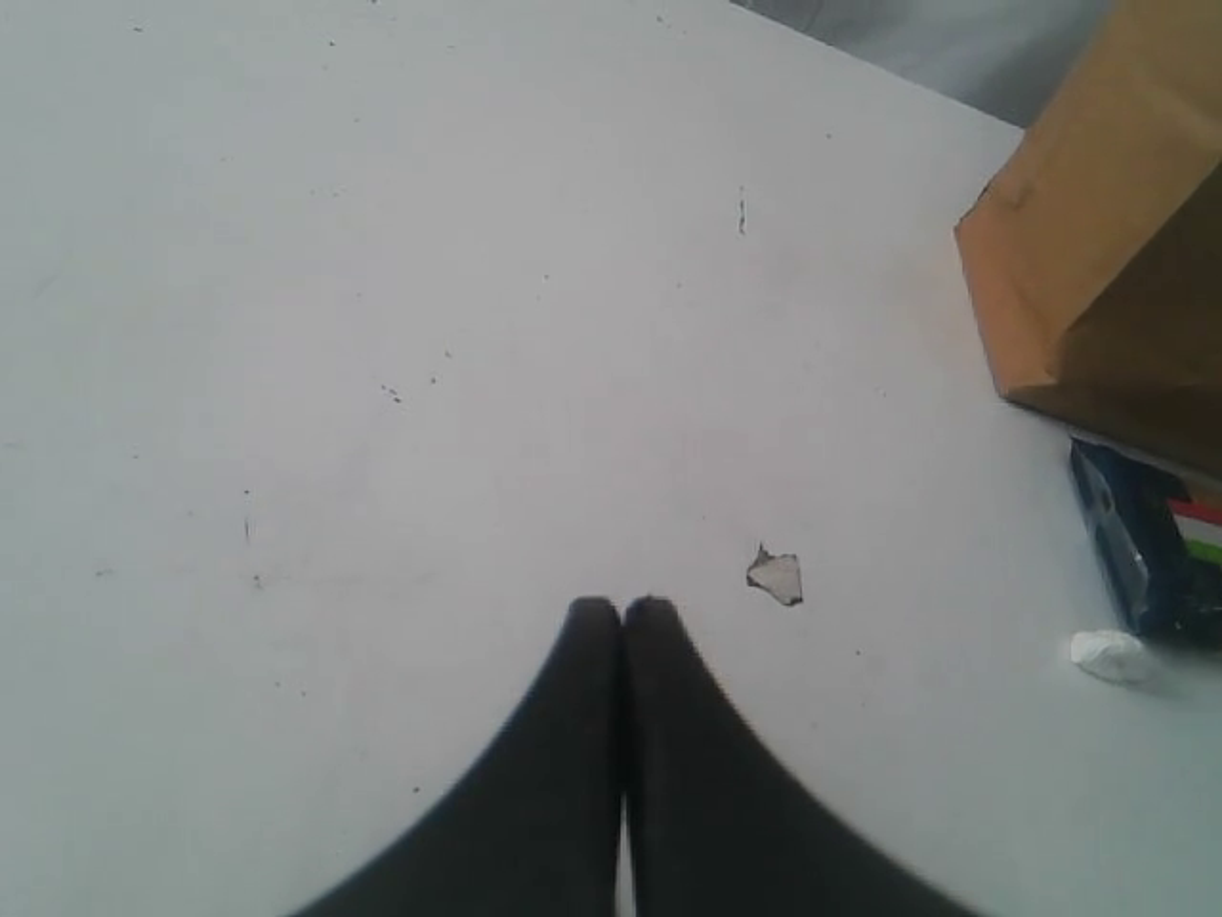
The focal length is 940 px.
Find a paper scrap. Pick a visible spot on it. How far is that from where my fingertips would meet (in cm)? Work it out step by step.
Where the fingertips would meet: at (621, 666), depth ≈ 12.0 cm
Paper scrap: at (774, 574), depth ≈ 31.0 cm
Forward = object depth - fingertip depth = 31.0 - 12.0 = 19.0 cm
Right of the fingertips ≈ 5.3 cm
Down from the fingertips ≈ 2.0 cm
Straight-line distance = √(forward² + right² + down²) = √(19.0² + 5.3² + 2.0²) = 19.8 cm
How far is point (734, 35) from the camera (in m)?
0.613
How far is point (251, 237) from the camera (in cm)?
32.8
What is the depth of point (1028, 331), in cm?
42.4
